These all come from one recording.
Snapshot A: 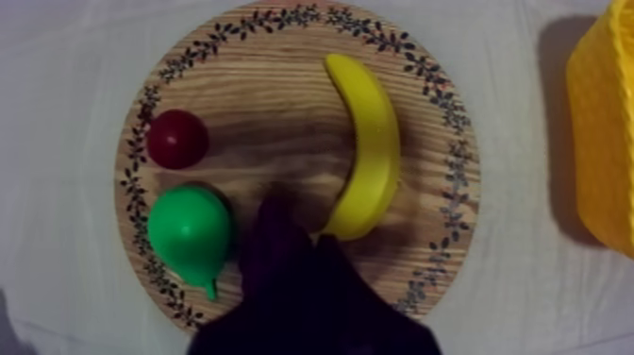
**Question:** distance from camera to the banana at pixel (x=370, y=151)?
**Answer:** ~247 mm

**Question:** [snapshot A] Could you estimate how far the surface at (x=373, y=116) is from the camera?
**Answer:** ~247 mm

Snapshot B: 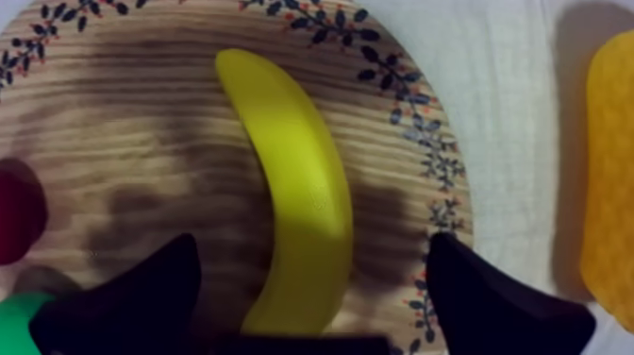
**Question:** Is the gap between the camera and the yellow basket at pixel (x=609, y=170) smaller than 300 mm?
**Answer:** yes

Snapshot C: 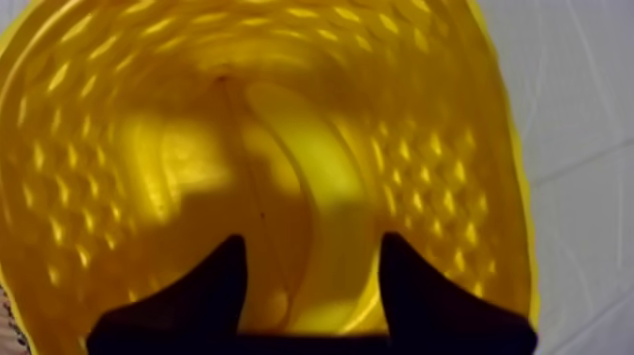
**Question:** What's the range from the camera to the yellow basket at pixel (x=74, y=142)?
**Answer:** ~133 mm

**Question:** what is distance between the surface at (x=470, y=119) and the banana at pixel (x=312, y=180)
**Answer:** ~98 mm

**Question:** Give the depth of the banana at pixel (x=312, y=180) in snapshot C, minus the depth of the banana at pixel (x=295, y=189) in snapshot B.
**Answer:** 73 mm

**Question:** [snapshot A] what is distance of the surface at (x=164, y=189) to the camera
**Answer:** ~284 mm

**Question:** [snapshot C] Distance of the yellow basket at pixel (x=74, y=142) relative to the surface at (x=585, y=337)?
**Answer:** ~424 mm

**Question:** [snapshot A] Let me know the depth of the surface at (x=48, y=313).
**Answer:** ~295 mm

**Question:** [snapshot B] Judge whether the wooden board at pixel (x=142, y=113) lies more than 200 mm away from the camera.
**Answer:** no

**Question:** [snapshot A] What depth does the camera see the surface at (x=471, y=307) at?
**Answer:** ~274 mm

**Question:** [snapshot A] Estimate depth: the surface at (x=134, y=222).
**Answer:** ~280 mm

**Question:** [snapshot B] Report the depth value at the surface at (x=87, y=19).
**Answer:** ~132 mm

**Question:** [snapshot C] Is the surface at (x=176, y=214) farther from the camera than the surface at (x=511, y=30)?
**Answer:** no

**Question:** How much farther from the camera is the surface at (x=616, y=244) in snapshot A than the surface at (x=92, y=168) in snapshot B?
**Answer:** 55 mm

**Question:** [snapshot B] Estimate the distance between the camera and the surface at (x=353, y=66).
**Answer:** ~155 mm

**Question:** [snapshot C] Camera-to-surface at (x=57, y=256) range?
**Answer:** ~110 mm

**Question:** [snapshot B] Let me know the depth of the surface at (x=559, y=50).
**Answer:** ~186 mm

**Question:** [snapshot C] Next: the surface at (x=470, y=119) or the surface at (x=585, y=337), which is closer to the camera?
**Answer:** the surface at (x=470, y=119)

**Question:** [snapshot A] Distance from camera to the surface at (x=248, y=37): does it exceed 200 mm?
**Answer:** yes

